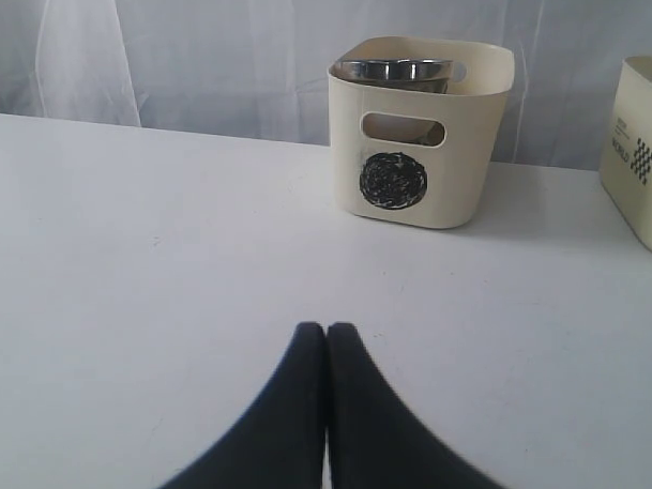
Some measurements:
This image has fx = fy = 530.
What is the distance between the circle bin @ [421, 132] and the steel bowl @ [392, 71], measured point to point (millimetres)?
Answer:
147
Find the distance between the spot at pixel [191, 223] and the spot at pixel [370, 34]. (in millimetres)
Answer:
403
Say whether the spot at pixel [370, 34] is located less than 520 mm from the camera that shot this. True or false?
Answer:
False
What margin of depth does the steel bowl @ [392, 71] have over the circle bin @ [421, 132] (millimetres)?
Answer:
103
The spot at pixel [353, 432] is less than 120 mm from camera, true? True or false?
Answer:
True
